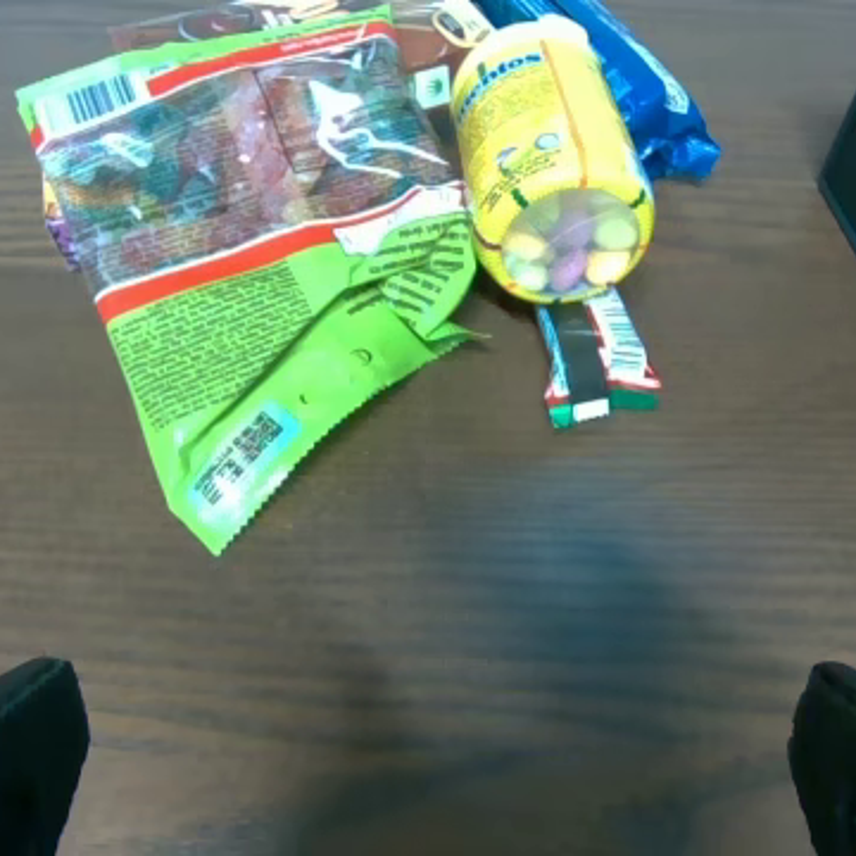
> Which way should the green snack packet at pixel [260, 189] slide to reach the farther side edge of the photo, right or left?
Right.
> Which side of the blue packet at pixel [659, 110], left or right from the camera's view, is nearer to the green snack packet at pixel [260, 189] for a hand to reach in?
Left.
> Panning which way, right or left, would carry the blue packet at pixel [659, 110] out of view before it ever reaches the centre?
Left.
